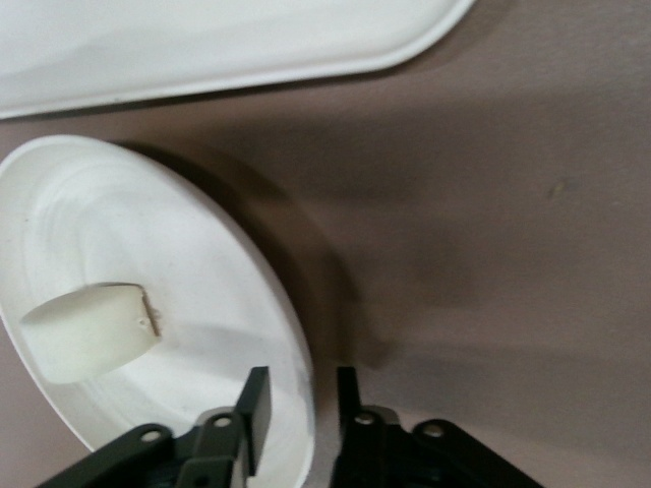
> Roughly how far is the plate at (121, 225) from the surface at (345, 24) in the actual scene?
about 13.8 cm
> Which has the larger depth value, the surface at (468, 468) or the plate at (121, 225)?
the plate at (121, 225)
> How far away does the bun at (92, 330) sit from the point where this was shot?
about 17.9 cm
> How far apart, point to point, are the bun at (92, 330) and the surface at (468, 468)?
about 16.6 cm
